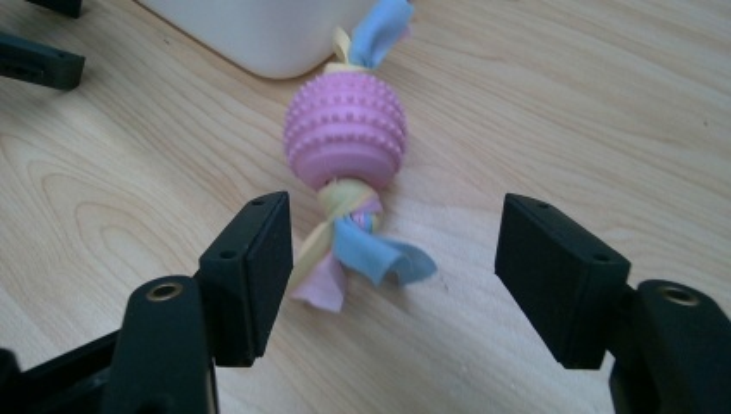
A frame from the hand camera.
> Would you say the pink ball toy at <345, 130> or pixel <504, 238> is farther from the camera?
pink ball toy at <345, 130>
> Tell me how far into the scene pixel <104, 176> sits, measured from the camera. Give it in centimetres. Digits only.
19.9
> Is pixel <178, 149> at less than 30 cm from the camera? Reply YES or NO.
YES.
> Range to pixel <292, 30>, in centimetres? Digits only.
19.1
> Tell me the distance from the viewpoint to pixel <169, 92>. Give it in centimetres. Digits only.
22.6
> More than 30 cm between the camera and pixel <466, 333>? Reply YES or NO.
NO.
